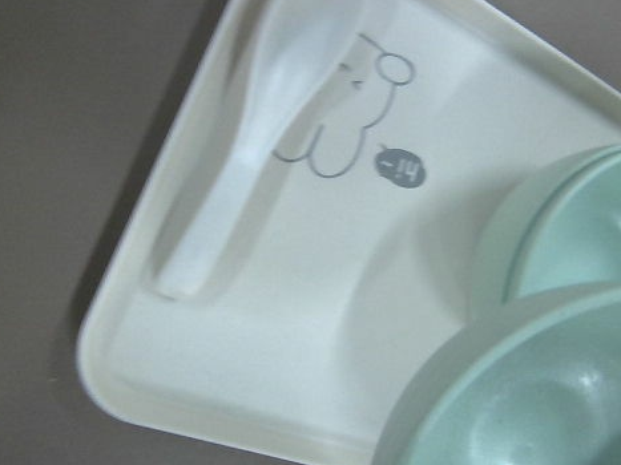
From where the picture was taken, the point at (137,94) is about 24.1 cm away.
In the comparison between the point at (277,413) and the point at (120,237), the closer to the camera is the point at (120,237).
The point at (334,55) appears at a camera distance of 25.1 cm.
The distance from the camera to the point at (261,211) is 26.8 cm.
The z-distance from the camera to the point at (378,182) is 28.4 cm.
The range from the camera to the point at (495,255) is 26.7 cm.
